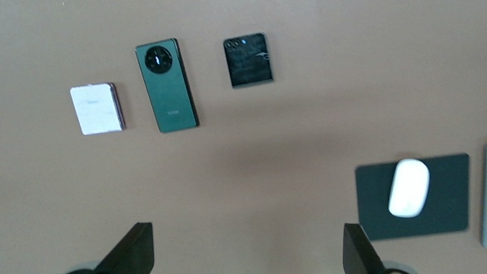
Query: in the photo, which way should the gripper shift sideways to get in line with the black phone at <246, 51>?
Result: Left
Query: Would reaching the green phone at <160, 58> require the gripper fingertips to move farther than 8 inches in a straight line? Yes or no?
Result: Yes
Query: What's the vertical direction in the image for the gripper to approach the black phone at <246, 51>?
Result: Up
